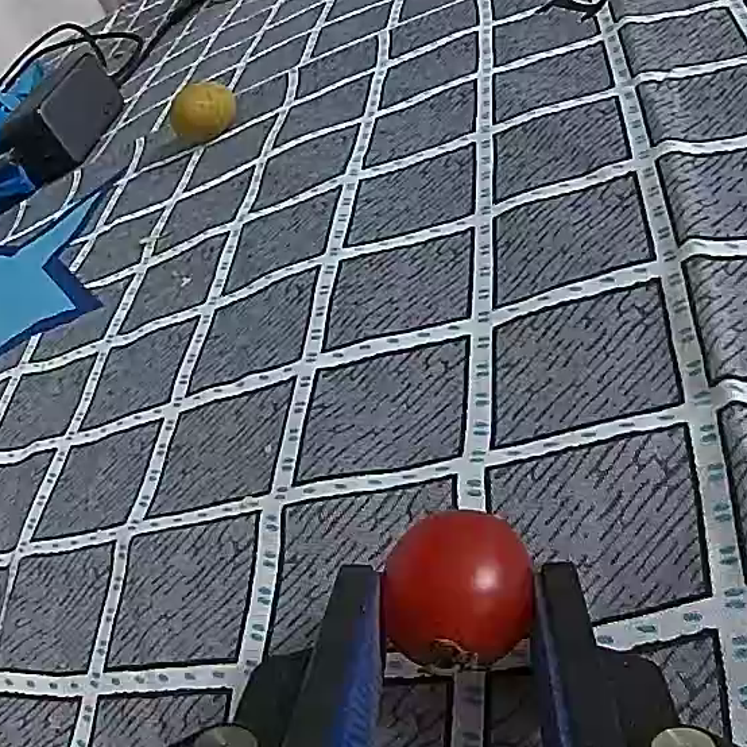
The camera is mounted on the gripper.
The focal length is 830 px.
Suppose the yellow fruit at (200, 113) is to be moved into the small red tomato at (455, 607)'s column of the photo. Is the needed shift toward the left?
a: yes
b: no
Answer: b
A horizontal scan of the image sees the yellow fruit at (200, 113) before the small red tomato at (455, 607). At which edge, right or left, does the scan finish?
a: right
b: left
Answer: a
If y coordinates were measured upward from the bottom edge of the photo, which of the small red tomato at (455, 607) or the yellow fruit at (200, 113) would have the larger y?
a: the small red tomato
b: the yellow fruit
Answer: b
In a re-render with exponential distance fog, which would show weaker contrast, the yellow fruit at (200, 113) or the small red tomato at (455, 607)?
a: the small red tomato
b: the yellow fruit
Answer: b
